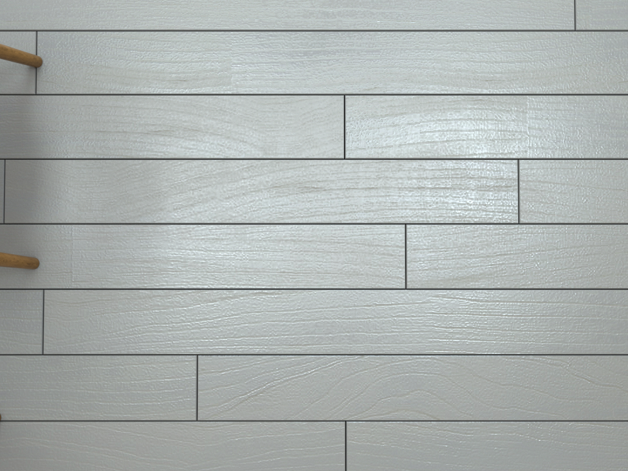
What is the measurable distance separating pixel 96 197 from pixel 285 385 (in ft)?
1.76

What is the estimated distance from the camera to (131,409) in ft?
3.76

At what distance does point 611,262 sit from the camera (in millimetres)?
1145

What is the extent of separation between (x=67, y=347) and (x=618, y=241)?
1123 millimetres

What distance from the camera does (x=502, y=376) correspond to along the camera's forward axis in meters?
1.14

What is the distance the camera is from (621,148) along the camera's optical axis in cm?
115

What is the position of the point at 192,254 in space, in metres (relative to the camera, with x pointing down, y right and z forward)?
(0.04, -0.24, 1.15)

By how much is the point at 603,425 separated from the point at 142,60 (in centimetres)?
118

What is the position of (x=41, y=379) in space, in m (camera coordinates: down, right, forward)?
(0.29, -0.54, 1.15)

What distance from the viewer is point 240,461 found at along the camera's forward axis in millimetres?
1144

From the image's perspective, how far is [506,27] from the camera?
115 cm

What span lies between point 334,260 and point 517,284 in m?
0.37

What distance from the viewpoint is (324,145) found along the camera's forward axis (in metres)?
1.15

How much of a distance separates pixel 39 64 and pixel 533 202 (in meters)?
1.03

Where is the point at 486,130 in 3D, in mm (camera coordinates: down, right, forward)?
(-213, 348, 1148)

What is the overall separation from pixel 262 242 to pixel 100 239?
12.9 inches

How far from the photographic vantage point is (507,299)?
3.76 ft

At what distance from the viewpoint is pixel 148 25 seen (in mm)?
1149
